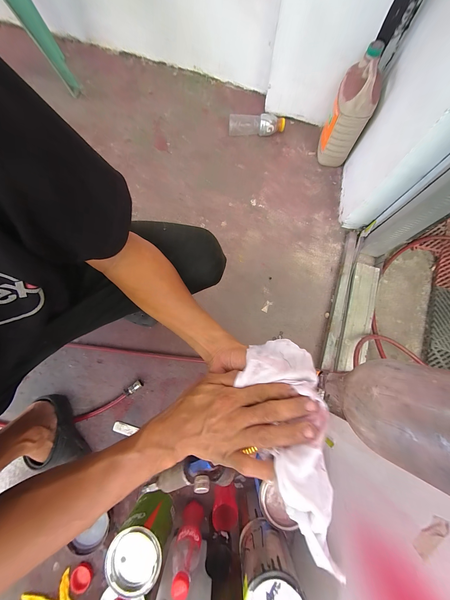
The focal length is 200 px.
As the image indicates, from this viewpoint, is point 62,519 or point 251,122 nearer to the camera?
point 62,519

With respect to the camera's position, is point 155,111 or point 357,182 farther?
point 155,111

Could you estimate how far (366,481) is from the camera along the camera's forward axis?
1.195 feet

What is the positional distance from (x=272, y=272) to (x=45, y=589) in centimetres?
100.2

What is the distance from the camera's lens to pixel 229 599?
0.423 metres

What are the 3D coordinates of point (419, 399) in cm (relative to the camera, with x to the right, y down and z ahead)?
(15.1, 7.7, 15.9)

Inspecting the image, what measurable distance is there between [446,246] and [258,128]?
816mm

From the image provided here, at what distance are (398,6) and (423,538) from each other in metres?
1.125

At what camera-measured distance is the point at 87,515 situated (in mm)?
220

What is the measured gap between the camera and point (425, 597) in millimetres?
244

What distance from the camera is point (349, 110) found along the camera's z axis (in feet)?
2.001

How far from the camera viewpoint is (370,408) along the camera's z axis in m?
0.177

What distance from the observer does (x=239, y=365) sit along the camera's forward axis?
0.921ft

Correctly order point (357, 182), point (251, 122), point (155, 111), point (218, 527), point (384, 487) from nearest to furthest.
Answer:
point (384, 487) → point (218, 527) → point (357, 182) → point (251, 122) → point (155, 111)

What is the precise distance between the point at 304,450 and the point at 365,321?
1.811 feet

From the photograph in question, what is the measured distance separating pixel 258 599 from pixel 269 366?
1.336 feet

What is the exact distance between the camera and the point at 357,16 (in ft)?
1.955

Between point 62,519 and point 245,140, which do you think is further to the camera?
point 245,140

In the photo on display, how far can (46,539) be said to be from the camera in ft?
0.673

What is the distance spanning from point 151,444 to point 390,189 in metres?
0.770

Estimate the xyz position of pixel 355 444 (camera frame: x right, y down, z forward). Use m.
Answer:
(0.268, 0.298, 0.421)

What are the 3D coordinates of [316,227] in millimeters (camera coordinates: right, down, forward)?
(333, -264, 742)

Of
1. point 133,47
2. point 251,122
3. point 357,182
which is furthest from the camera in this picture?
point 133,47
